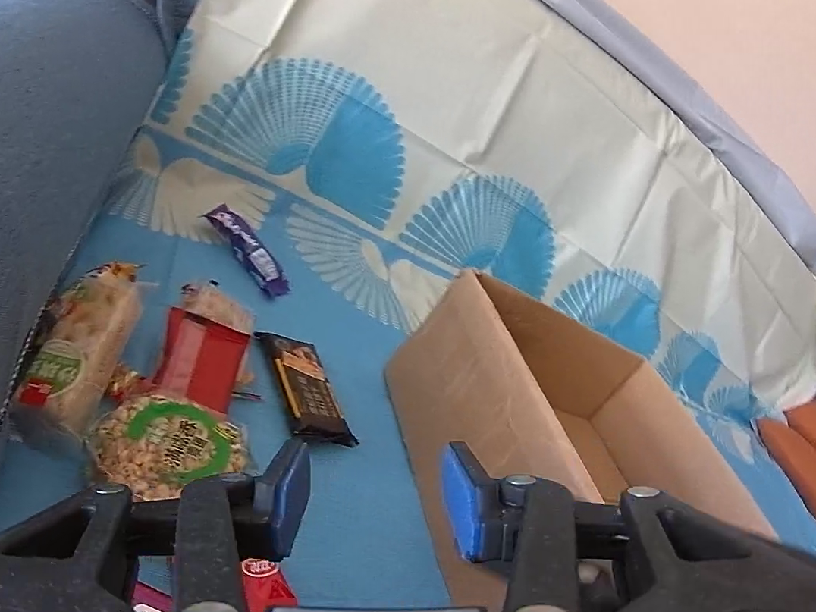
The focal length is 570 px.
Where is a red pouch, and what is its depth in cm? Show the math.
Location: (200, 359)
Edges: (164, 348), (237, 373)
Size in pixels = sqrt((237 - 164)**2 + (373 - 348)**2) = 77 px
True size ~ 5.0 cm
Depth = focal length * true size / size in pixels = 570 * 5.0 / 77 = 37.0 cm
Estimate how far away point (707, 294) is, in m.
0.999
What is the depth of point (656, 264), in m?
0.905
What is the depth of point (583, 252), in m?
0.859
